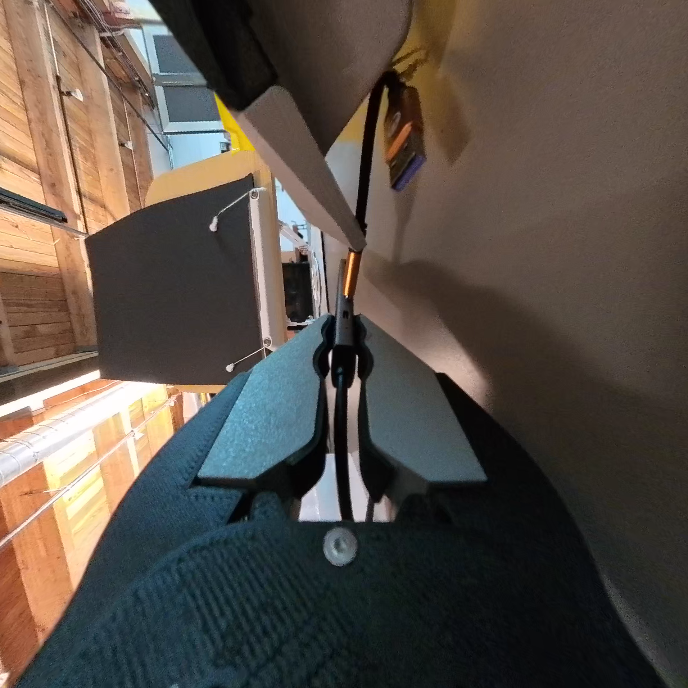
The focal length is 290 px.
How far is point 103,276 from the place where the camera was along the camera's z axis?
559 mm

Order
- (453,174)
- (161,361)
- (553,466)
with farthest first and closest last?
(161,361), (453,174), (553,466)

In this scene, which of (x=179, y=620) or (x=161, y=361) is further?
(x=161, y=361)

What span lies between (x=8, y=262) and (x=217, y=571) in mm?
4409

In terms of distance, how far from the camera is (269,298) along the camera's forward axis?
38.1cm

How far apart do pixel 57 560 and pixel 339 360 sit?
427.1 centimetres

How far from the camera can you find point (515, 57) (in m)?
0.07

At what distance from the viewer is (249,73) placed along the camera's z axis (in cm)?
7.0

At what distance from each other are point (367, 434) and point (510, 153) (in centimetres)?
8.2

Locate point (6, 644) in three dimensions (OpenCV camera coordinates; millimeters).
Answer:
(-2895, 2577, 2480)

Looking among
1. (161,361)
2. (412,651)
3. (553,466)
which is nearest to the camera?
(412,651)

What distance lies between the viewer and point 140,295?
50.3cm

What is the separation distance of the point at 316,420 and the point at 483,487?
4.2 cm

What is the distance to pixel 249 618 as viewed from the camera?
4.2cm

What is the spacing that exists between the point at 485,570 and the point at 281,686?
0.109 feet

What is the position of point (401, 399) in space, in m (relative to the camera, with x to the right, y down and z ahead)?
(0.017, 0.016, 0.085)

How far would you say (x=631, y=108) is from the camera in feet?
0.16

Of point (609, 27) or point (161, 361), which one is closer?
point (609, 27)

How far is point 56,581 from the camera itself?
9.012 feet

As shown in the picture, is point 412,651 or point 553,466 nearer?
point 412,651

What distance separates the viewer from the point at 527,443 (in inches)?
3.12

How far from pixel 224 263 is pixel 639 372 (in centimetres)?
44.6

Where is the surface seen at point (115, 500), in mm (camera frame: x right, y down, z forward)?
(-3113, 2132, 3944)
